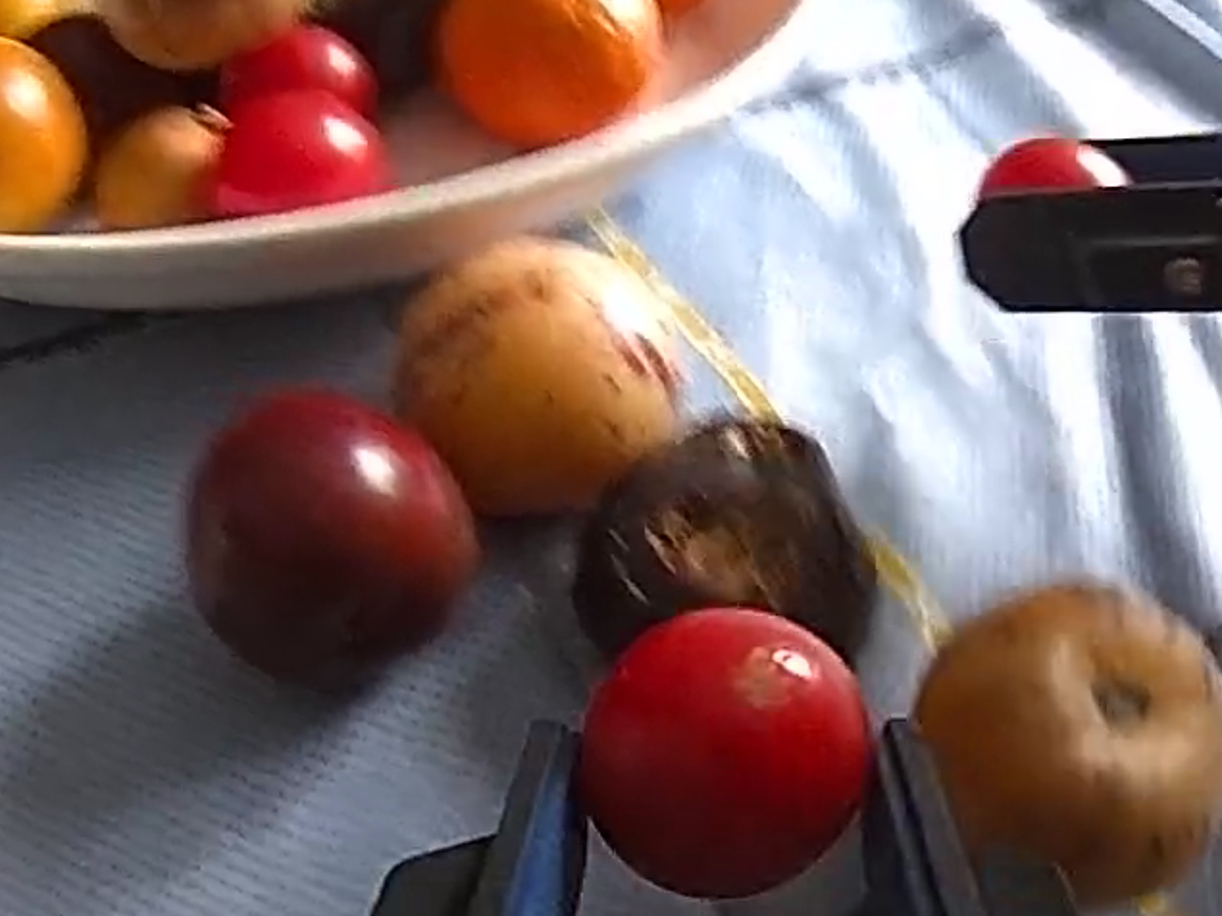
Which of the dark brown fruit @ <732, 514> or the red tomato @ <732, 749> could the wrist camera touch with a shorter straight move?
The red tomato
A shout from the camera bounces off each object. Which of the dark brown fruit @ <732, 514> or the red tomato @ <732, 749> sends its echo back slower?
The dark brown fruit
